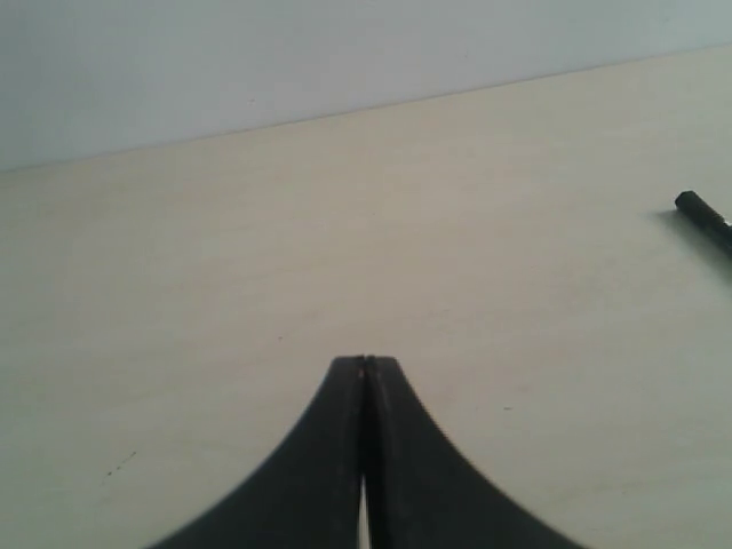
Query: Is the gap between the camera and the spot at pixel [703, 515] smaller than 0.2 m?
[A] Yes [B] No
Result: B
Query: Work out how far the spot at pixel [376, 73] is from the camera's viewpoint.
[A] 0.93 m [B] 1.90 m [C] 0.65 m [D] 1.33 m
Result: C
Query: closest to cam between the spot at pixel [332, 420] and the spot at pixel [84, 353]?
[A] the spot at pixel [84, 353] [B] the spot at pixel [332, 420]
Result: B
